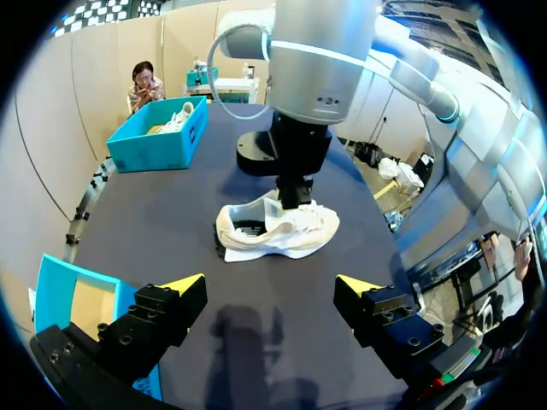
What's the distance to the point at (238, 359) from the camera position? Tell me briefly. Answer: 246mm.
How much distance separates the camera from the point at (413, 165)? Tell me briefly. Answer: 2205mm.
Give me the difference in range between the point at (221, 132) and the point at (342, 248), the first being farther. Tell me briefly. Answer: The point at (221, 132) is farther by 269mm.
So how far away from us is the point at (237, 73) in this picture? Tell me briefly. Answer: Depth: 1795mm.
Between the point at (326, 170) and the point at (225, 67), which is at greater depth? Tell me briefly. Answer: I think the point at (225, 67).
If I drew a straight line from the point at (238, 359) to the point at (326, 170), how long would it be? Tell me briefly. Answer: My estimate is 630mm.
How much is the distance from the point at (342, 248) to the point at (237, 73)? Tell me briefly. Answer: It comes to 2373mm.
